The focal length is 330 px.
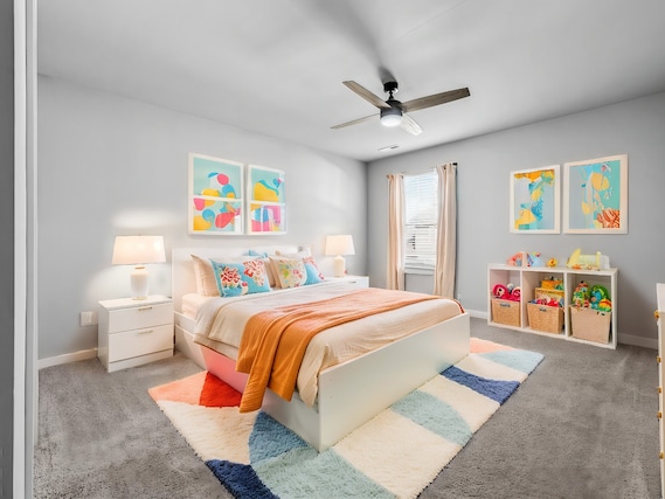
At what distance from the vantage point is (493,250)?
4.28 metres

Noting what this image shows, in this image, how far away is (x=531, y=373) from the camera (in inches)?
102

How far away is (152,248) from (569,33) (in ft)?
12.1

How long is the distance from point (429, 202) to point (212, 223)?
317cm

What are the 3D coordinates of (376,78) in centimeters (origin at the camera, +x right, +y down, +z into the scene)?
(39, -147, 281)

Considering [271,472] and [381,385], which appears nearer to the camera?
[271,472]

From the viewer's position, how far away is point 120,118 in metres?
3.20

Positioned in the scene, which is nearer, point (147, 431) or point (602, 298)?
point (147, 431)

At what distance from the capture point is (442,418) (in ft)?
6.42

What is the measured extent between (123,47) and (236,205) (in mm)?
1858

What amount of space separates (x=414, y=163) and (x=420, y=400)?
12.6ft

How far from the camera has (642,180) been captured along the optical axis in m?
3.17

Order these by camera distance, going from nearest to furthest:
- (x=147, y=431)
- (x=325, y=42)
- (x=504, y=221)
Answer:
1. (x=147, y=431)
2. (x=325, y=42)
3. (x=504, y=221)

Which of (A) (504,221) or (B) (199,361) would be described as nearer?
(B) (199,361)

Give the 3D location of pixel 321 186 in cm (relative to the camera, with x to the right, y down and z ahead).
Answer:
(-15, -97, 505)

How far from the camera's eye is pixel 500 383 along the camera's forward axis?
239 cm

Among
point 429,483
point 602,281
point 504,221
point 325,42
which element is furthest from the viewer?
point 504,221

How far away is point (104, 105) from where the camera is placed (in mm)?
3105

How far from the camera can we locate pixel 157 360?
9.95ft

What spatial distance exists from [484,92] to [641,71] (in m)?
1.22

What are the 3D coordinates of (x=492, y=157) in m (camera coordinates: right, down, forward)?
(2.12, -1.22, 4.23)

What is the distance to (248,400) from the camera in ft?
6.15

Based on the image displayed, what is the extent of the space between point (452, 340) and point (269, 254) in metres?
2.42
